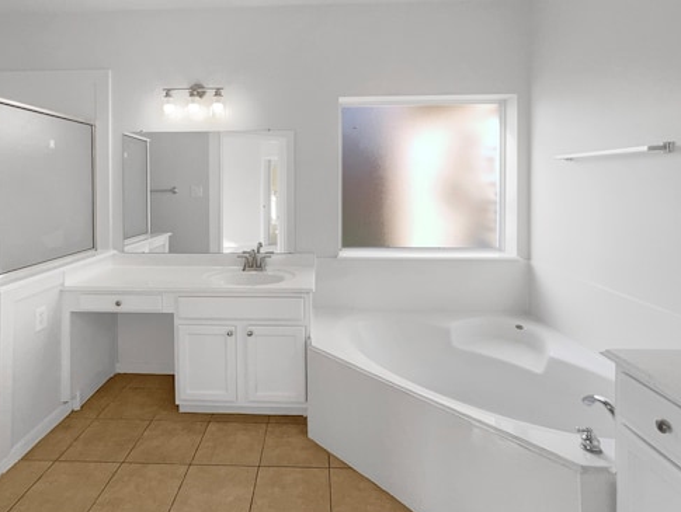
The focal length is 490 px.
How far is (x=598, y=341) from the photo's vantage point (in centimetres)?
248

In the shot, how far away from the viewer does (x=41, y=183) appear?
99.0 inches

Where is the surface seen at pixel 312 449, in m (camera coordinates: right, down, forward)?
(-0.14, 0.93, 2.41)

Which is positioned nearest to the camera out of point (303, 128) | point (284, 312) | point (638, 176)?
point (638, 176)

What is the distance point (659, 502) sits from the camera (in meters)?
1.21

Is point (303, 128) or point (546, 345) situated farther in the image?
point (303, 128)

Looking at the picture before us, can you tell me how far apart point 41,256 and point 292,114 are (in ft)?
5.48

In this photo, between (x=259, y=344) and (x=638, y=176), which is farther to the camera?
(x=259, y=344)

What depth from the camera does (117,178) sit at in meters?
3.12

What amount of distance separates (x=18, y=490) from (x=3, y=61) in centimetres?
259

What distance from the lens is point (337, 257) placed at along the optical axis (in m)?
3.17

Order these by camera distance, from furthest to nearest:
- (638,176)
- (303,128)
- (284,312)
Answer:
1. (303,128)
2. (284,312)
3. (638,176)

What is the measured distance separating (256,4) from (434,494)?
279 cm

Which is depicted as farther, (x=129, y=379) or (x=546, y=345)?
(x=129, y=379)

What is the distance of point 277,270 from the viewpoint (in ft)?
10.1

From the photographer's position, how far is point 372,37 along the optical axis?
304 centimetres

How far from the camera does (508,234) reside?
3.28 meters

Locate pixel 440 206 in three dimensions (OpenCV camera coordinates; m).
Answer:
(0.66, -0.33, 3.35)

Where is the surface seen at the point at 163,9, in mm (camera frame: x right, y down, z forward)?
(-1119, -1563, 2986)

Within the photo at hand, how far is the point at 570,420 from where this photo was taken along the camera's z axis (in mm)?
2346

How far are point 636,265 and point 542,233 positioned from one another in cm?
85

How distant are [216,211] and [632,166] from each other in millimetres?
2233

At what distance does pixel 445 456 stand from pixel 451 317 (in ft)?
4.27
